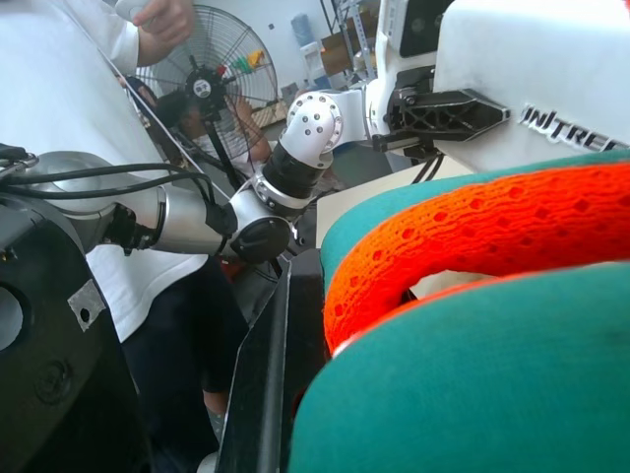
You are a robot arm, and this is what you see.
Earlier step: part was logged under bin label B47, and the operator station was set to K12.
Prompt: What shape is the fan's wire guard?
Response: The fan's guard is round.

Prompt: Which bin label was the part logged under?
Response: The part was logged under bin label B47.

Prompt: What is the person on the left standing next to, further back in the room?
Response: The person is standing next to a fan with a wire cage.

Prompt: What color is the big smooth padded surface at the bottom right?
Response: It's teal green.

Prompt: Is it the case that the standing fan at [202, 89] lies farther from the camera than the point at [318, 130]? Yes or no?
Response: yes

